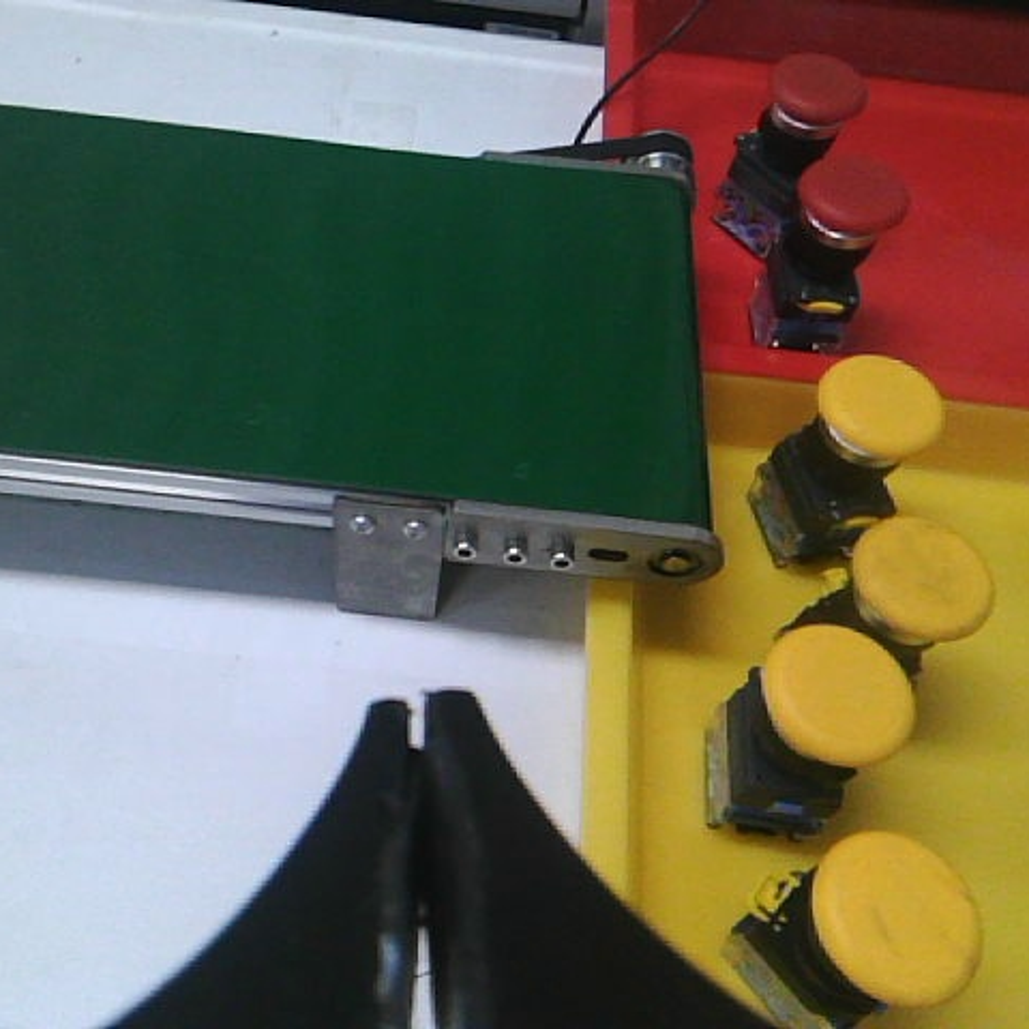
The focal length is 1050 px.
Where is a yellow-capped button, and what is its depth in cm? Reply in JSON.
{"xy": [899, 927], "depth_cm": 23.9}
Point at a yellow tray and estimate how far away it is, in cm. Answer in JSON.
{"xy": [997, 781], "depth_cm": 34.0}
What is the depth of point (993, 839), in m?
0.329
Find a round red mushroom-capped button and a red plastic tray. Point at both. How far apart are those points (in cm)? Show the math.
Round red mushroom-capped button: pixel (849, 194), depth ≈ 37.5 cm
Red plastic tray: pixel (989, 288), depth ≈ 46.2 cm
Offset across the image ≈ 9.7 cm
Depth offset = 46.2 - 37.5 = 8.7 cm
Total distance = √(offset across the image² + depth offset²) = √(9.7² + 8.7²) = 13.0 cm
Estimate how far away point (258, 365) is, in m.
0.328
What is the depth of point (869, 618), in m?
0.295
